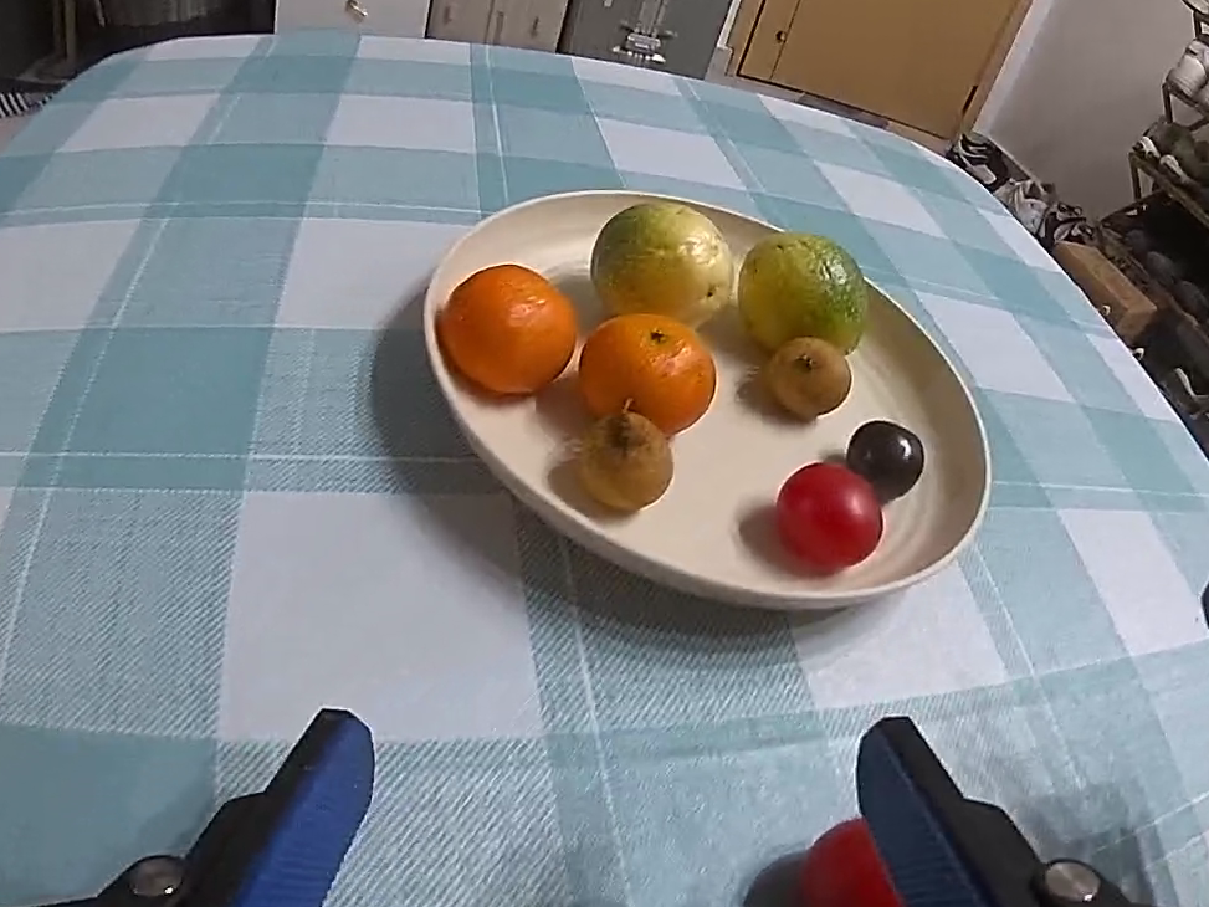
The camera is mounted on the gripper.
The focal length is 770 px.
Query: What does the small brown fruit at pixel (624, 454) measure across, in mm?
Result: 25
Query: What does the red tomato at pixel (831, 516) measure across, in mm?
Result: 32
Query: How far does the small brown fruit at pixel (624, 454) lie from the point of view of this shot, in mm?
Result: 204
